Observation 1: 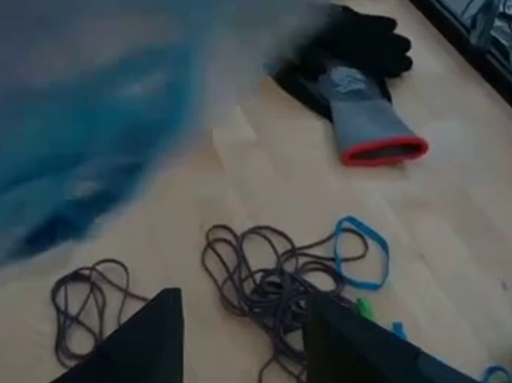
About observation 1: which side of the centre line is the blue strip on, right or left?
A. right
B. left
A.

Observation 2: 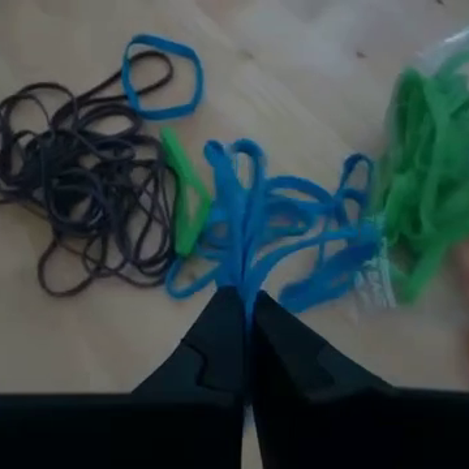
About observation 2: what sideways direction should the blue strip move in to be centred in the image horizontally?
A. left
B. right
B.

